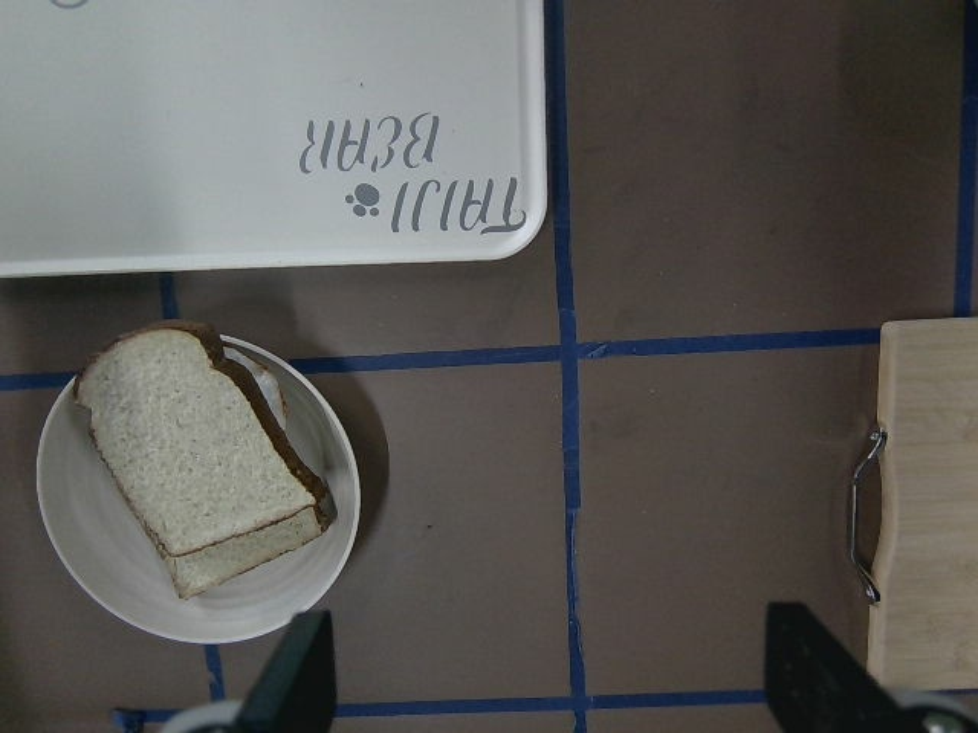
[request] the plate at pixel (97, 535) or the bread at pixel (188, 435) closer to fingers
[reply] The bread.
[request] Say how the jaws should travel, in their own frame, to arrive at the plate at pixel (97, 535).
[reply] Left 26.8 cm, down 7.8 cm, forward 29.0 cm.
